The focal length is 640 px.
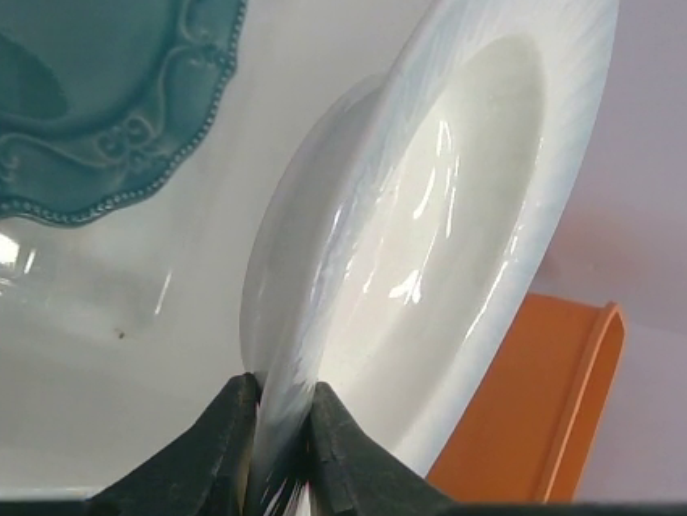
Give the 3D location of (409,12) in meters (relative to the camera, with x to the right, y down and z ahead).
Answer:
(0.033, -0.127, 0.344)

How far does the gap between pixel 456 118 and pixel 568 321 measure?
0.552 metres

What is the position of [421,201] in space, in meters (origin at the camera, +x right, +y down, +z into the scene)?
(0.025, -0.018, 0.212)

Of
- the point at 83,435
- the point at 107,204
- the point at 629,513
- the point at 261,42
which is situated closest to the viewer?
the point at 629,513

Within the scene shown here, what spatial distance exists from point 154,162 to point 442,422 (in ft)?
0.561

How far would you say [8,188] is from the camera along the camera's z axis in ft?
0.756

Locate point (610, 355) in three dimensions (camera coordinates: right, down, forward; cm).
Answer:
(36.0, 13.3, 88.3)

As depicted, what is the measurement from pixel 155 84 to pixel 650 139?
41.6 cm

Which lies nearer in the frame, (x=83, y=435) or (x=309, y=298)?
(x=309, y=298)

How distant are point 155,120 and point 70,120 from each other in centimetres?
4.2

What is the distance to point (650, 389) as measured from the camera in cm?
94.5

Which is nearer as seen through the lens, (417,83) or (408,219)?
(417,83)

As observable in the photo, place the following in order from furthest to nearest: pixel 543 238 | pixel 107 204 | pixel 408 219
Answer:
pixel 107 204 > pixel 543 238 > pixel 408 219

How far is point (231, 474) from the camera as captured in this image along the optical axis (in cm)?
8.5

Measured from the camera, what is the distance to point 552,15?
0.167 meters

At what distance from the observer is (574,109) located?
20.7 cm

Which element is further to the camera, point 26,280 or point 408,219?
point 26,280

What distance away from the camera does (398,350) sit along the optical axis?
0.727ft

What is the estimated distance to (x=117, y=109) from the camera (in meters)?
0.276

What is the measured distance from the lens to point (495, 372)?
716 mm

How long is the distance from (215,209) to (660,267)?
58.4cm

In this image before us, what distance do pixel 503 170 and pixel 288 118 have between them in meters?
0.215

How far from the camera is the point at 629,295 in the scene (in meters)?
0.881
